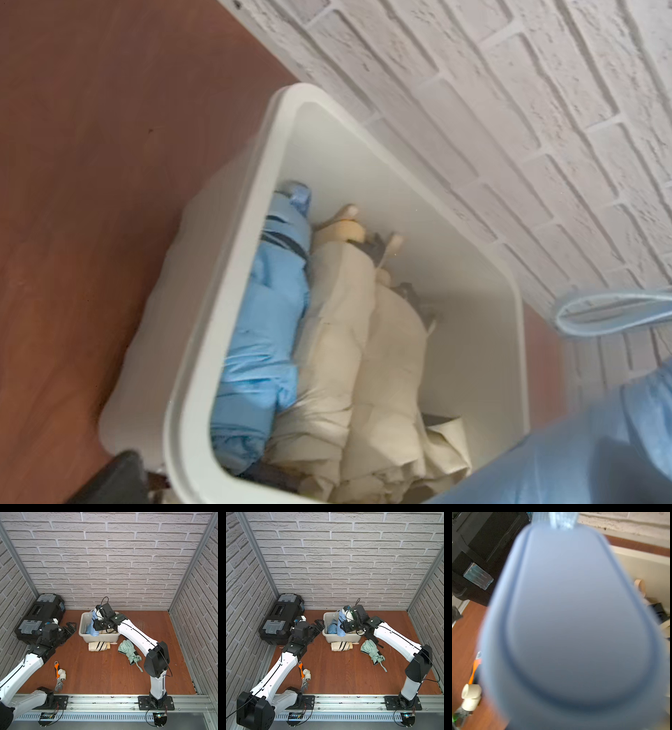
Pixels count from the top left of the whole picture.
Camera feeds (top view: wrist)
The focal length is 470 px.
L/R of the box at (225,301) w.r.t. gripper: left
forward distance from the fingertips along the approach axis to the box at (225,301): 0.098 metres
